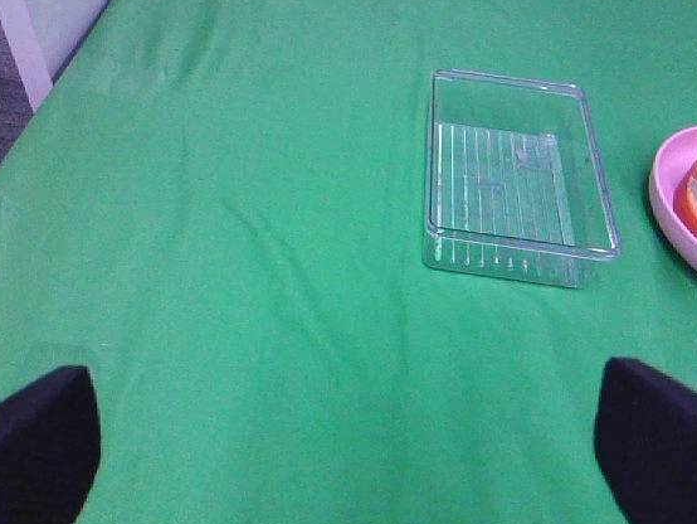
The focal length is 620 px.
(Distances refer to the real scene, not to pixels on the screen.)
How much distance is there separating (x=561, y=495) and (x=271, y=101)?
390 mm

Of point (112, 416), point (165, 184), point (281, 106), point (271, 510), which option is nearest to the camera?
point (271, 510)

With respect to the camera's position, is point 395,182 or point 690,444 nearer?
point 690,444

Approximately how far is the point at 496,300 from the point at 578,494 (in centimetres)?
13.6

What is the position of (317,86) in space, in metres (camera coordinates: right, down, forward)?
(-0.029, -0.165, 0.578)

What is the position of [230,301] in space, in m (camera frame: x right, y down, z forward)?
(-0.080, 0.027, 0.425)

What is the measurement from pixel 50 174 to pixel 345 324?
257 millimetres

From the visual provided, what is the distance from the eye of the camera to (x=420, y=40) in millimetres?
642

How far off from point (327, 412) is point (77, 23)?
43.9cm

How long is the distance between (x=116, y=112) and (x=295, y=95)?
6.13 inches

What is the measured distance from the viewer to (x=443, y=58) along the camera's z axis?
62.6 cm

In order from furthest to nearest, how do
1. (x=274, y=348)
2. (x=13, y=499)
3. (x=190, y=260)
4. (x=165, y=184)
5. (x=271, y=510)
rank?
(x=165, y=184) > (x=190, y=260) > (x=274, y=348) > (x=271, y=510) > (x=13, y=499)

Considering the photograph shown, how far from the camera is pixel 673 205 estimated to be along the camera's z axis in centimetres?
51.5

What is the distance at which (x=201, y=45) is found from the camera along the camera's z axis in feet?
1.959

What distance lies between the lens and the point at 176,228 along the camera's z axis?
1.505 feet

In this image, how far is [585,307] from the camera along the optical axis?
454mm

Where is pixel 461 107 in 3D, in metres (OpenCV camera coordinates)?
(0.102, -0.140, 0.559)

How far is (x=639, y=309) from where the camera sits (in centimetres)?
45.8

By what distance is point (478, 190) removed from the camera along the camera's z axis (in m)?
0.516

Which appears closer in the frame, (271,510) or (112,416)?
(271,510)

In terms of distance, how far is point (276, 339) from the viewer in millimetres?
411

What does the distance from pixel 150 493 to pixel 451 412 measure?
18.2 cm

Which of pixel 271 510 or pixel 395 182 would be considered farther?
pixel 395 182
